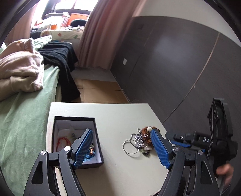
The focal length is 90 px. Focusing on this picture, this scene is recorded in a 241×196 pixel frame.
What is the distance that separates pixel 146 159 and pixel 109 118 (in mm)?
181

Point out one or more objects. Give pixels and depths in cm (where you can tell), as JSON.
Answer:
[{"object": "brown bracelet", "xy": [146, 133]}, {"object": "silver chain", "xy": [139, 139]}, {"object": "green bed", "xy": [22, 120]}, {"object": "silver ring", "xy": [130, 147]}, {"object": "black box", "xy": [98, 145], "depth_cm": 17.7}, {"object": "red cord", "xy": [63, 140]}]

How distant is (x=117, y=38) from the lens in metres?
1.213

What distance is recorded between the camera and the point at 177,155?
0.059 metres

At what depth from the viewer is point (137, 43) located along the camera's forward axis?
1.021 metres

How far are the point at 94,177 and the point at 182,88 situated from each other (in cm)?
73.7

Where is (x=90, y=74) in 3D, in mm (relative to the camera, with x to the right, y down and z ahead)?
(-498, -482, 1365)

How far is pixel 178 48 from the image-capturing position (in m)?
0.565

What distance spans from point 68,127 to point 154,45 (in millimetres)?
1018

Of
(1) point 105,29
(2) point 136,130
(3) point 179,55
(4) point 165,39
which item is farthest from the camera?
(1) point 105,29

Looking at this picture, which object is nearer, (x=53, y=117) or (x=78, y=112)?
(x=53, y=117)

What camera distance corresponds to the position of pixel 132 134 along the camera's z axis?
0.296m

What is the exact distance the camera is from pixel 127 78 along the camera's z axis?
1.225 m

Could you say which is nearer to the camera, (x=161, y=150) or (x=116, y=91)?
(x=161, y=150)

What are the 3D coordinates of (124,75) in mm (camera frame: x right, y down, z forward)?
(51, -413, 1282)

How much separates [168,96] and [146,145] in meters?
0.568

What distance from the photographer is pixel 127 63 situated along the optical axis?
1217 millimetres

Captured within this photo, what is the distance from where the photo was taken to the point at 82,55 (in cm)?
122.2
